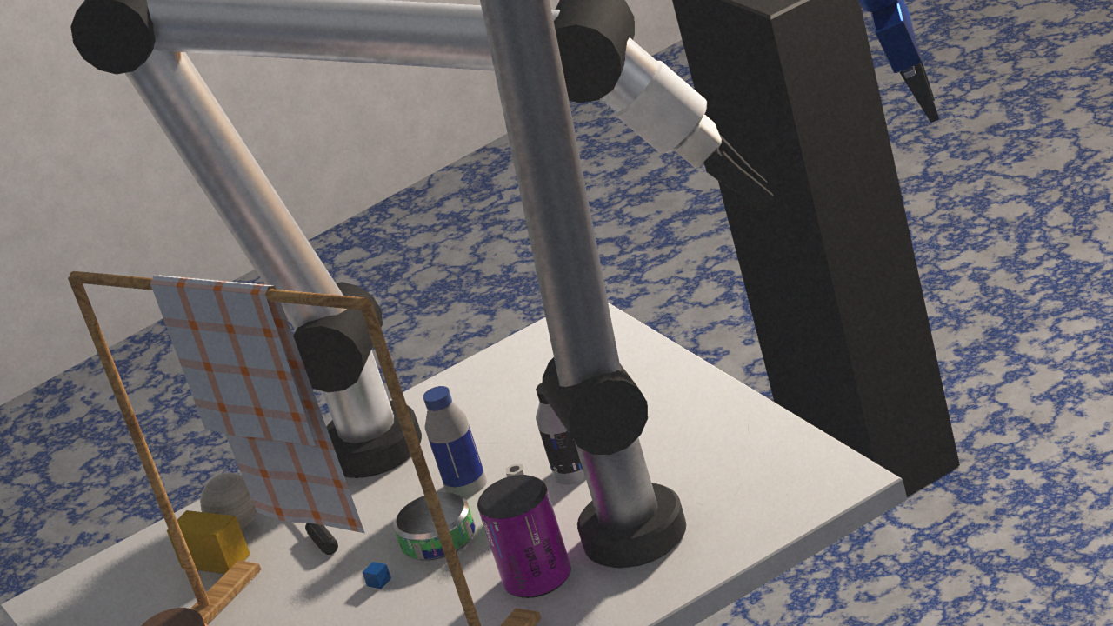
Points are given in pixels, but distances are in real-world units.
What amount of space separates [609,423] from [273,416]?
0.338 metres

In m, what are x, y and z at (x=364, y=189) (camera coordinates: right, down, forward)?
(-0.427, -0.274, 5.727)

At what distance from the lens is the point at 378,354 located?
2.403 metres

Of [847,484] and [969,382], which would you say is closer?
[847,484]

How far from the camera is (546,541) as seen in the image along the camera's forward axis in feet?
8.668

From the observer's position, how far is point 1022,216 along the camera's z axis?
496.8 centimetres

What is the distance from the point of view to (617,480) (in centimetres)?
264.2

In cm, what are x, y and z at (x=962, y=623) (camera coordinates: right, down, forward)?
(62.1, 47.6, 394.0)

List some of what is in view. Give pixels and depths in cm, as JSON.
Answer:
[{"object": "can", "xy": [422, 529], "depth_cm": 277.1}]

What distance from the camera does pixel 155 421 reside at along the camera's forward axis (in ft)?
16.891

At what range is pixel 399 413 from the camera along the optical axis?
2434 millimetres

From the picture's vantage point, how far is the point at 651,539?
2656mm

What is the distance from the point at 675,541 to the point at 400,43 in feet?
1.939

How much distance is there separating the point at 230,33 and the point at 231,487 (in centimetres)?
52.7

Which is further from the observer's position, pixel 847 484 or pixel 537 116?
pixel 847 484

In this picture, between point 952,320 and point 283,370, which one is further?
point 952,320

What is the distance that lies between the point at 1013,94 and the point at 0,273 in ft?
7.031

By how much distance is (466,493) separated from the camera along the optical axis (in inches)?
112.91
